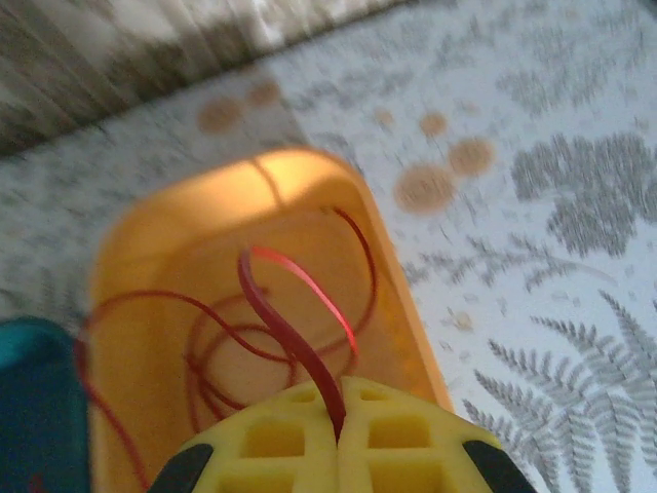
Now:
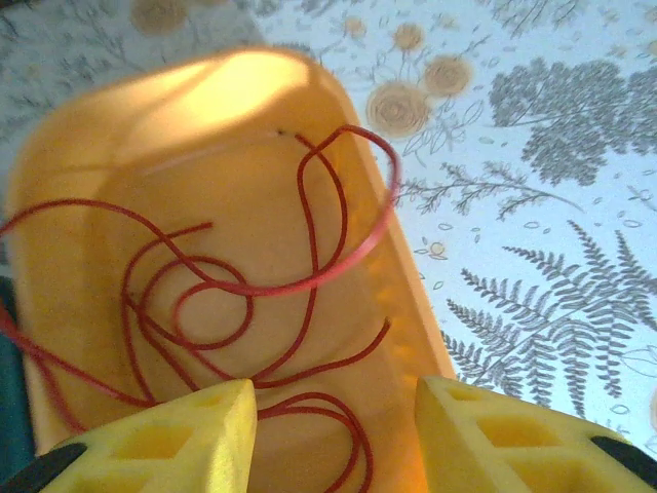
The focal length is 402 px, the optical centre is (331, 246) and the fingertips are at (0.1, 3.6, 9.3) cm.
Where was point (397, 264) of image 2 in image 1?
[411, 337]
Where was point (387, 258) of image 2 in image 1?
[405, 330]
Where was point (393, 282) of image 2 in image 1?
[412, 353]
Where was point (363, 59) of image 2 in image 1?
[391, 144]
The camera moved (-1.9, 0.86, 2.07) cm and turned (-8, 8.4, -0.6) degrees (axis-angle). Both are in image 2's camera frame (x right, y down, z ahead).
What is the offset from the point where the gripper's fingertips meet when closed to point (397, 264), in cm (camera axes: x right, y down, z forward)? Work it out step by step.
Match in image 1: (411, 337)
Lens distortion: small
Without the rotation = (411, 337) rotated by (8, -8.4, 0.6) degrees = (349, 279)
Shift in x = 349 - 397 = -48 px
Pixels from centre = 349 - 331 = 18 px
Depth = (focal length * move right - pixels from centre * move ahead) / shift = (402 * (-1.9) - 18 * 2.07) / (-48) = (-763.8 - 37.26) / (-48) = -801.06 / (-48) = 16.7 cm
Right of the camera = (x - centre x) * depth / focal length = (397 - 331) * 16.7 / 402 = 2.7 cm
Down from the camera = (y - centre y) * depth / focal length = (264 - 246) * 16.7 / 402 = 0.7 cm
From the fingertips = (right, down, depth) - fingertips = (2.7, 0.7, 16.7) - (0.1, 3.6, 9.3) = (2.6, -2.9, 7.4) cm
Is that point where the fingertips would close? no
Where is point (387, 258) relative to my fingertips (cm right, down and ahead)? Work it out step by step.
Match in image 1: (405, 330)
Lens distortion: small
Without the rotation = (405, 330) rotated by (8, -8.4, 0.6) degrees = (344, 272)
Shift in x = 344 - 387 = -43 px
Pixels from centre = 344 - 331 = 13 px
Depth = (focal length * move right - pixels from centre * move ahead) / shift = (402 * (-1.9) - 13 * 2.07) / (-43) = (-763.8 - 26.91) / (-43) = -790.71 / (-43) = 18.4 cm
Right of the camera = (x - centre x) * depth / focal length = (387 - 331) * 18.4 / 402 = 2.6 cm
Down from the camera = (y - centre y) * depth / focal length = (258 - 246) * 18.4 / 402 = 0.5 cm
From the fingertips = (right, down, depth) - fingertips = (2.6, 0.5, 18.4) - (0.1, 3.6, 9.3) = (2.5, -3.1, 9.1) cm
Is that point where the fingertips would close? no
